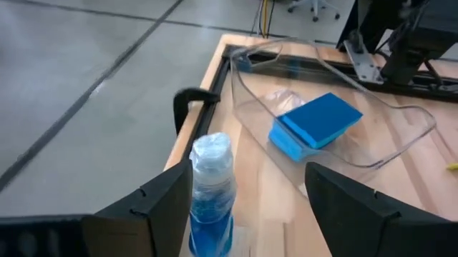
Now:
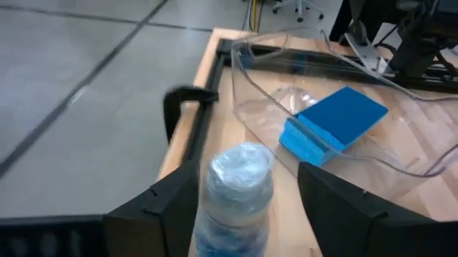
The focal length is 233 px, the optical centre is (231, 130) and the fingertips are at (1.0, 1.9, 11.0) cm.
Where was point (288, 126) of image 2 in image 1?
[275, 125]
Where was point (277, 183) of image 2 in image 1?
[262, 172]
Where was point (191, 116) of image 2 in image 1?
[196, 114]
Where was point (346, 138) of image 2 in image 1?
[319, 137]
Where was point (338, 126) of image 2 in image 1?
[315, 127]
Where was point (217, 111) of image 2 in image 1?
[219, 110]
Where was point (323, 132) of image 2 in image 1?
[301, 131]
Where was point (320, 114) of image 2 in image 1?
[302, 116]
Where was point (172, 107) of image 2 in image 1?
[181, 105]
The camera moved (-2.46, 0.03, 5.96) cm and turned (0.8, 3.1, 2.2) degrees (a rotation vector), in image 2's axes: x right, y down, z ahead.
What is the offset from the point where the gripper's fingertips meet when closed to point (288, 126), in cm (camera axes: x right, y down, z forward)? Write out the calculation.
Same point in image 1: (275, 125)
Lens distortion: small
Without the rotation = (275, 125) rotated by (-0.8, -3.1, -2.2) degrees = (262, 127)
Parallax in x = 262 - 288 = -26 px
Pixels from centre = 262 - 231 = 31 px
Depth = (focal length × move right - pixels from centre × move ahead) / parallax = (233 × (-2.46) - 31 × 5.96) / (-26) = (-573.18 - 184.76) / (-26) = -757.94 / (-26) = 29.2 cm
Right of the camera ≈ 7.3 cm
Down from the camera ≈ -0.5 cm
Offset = (right, down, depth) - fingertips = (7.3, -0.5, 29.2) - (1.0, 1.9, 11.0) = (6.3, -2.4, 18.2) cm
If I closed now, would that point be between the fingertips? no
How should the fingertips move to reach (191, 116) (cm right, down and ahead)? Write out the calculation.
Same point in image 1: (196, 114)
Lens distortion: small
Without the rotation = (196, 114) rotated by (-0.8, -3.1, -2.2) degrees = (182, 119)
Parallax in x = 182 - 191 = -9 px, too small to triangulate
Depth ≈ 33.2 cm
Right of the camera = (x - centre x) × depth / focal length = (191 - 231) × 33.2 / 233 = -5.7 cm
Down from the camera = (y - centre y) × depth / focal length = (116 - 130) × 33.2 / 233 = -2.0 cm
Offset = (right, down, depth) - fingertips = (-5.7, -2.0, 33.2) - (1.0, 1.9, 11.0) = (-6.7, -3.9, 22.2) cm
If I closed now, would that point be between the fingertips? no
